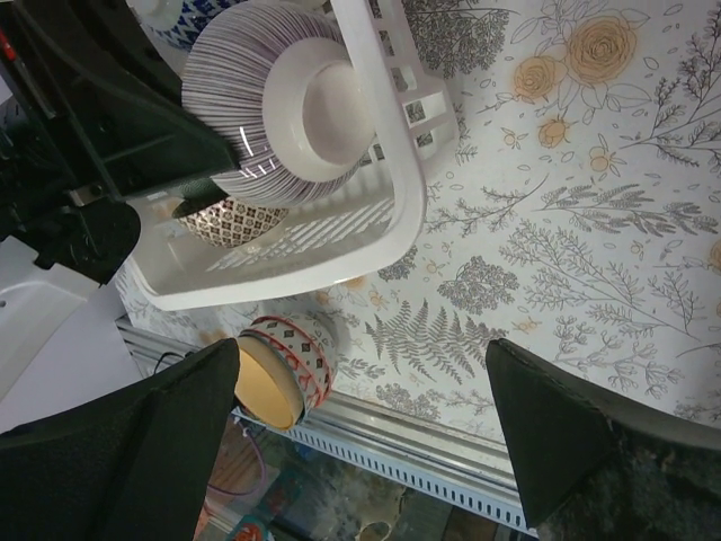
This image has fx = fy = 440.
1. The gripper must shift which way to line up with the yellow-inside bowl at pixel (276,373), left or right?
left
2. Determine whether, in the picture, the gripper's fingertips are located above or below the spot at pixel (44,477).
above
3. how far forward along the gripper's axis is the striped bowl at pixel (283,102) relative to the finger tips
11.5 cm
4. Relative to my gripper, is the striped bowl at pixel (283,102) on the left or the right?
left
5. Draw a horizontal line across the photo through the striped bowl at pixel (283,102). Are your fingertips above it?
no
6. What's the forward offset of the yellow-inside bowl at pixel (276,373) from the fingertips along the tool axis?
12.3 cm
